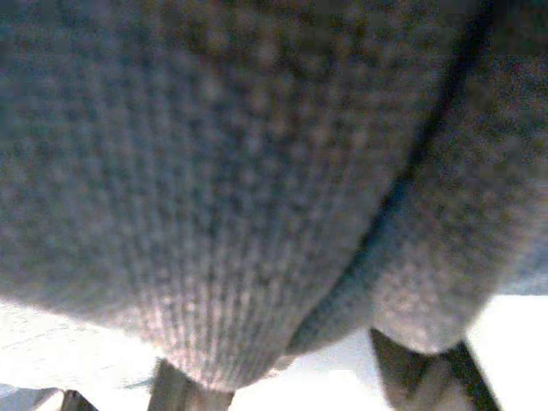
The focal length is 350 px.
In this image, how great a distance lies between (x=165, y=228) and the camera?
2.54 inches

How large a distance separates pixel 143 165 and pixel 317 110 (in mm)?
28

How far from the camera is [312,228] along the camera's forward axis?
0.064 meters

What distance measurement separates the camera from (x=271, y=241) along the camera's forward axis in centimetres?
6.6

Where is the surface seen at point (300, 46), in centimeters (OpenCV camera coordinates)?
(0.4, -2.1, 4.8)

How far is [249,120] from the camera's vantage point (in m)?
0.052

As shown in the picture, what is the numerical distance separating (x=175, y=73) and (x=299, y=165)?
0.023 meters

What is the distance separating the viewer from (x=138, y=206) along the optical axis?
6.2 centimetres

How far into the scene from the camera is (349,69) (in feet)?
0.163

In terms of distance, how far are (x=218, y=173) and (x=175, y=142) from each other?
10 millimetres

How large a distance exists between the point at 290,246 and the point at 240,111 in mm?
27

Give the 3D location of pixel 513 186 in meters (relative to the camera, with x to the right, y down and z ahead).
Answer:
(0.044, -0.003, 0.064)

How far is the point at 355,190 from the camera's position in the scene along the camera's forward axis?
6.3cm

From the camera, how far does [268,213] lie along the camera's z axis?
0.064 m

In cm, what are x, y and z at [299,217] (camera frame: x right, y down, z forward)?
(0.5, 0.3, 6.3)

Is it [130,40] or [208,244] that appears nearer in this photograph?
[130,40]

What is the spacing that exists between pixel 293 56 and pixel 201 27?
0.041ft

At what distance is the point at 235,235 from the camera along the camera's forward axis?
66 millimetres
